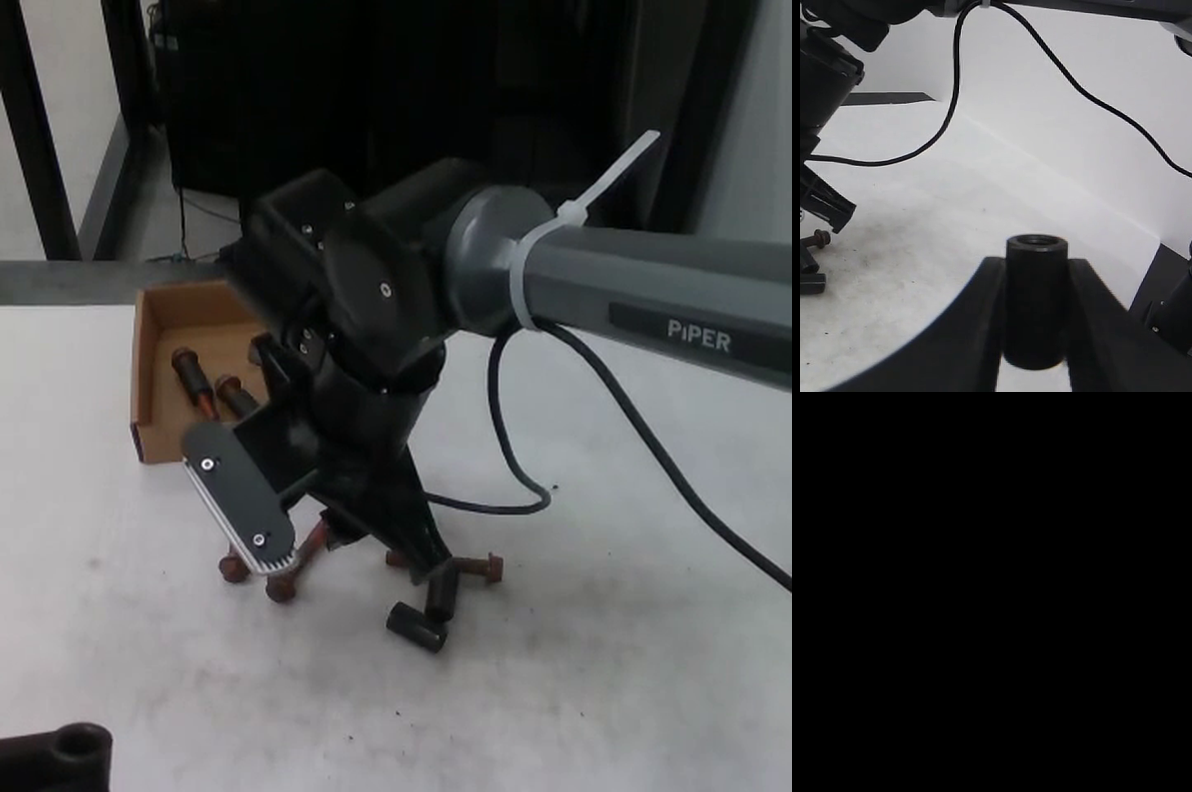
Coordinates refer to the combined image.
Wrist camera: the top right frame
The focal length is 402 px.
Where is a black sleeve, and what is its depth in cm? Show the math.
Position in the image: (1038, 306)
Opposite edges: (1035, 370), (1038, 234)
Size in the image = sqrt((1038 - 1035)^2 + (370 - 234)^2) = 136 px
True size: about 3.6 cm
Depth = focal length * true size / size in the image = 402 * 3.6 / 136 = 10.6 cm
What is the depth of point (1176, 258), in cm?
74.9
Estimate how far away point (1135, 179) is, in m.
0.773
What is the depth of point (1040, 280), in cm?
10.4
